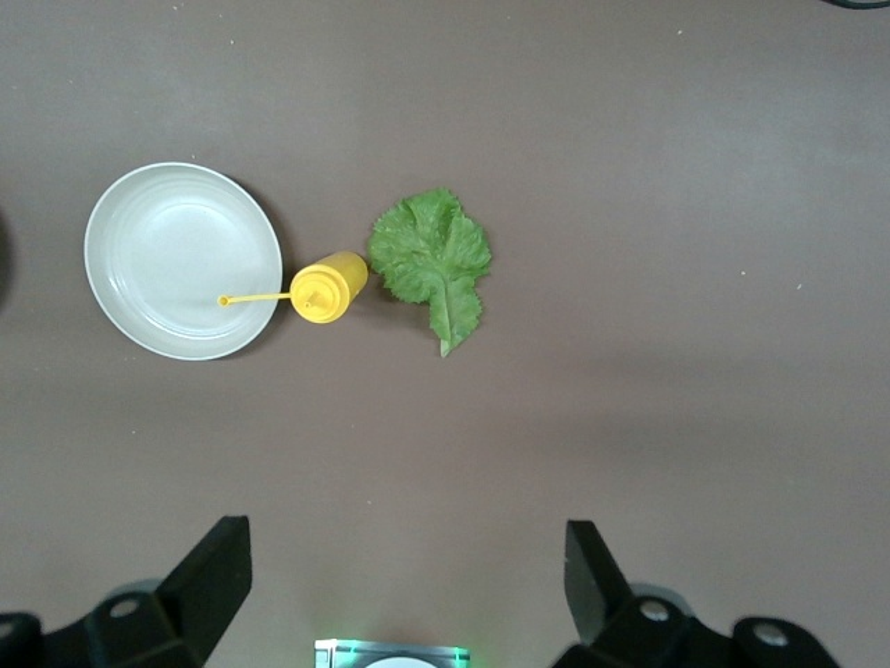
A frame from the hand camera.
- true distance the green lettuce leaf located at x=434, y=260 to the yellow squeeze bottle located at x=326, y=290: 16 cm
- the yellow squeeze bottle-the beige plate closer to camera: The yellow squeeze bottle
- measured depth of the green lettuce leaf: 55 cm
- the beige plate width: 20 cm
